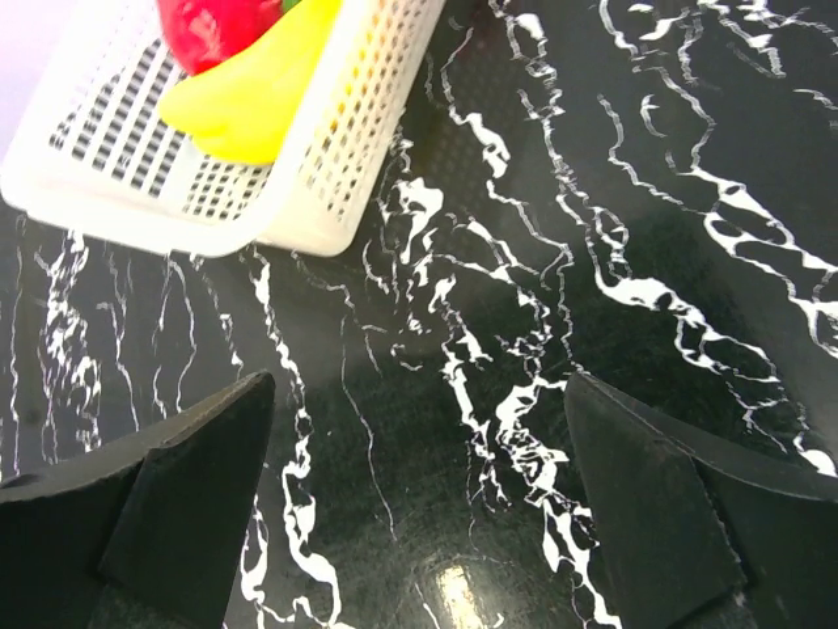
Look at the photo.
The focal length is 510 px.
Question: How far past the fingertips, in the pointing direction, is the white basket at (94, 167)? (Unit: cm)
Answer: 24.5

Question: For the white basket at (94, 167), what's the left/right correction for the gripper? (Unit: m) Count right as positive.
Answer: -0.239

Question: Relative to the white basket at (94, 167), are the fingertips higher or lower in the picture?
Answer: lower

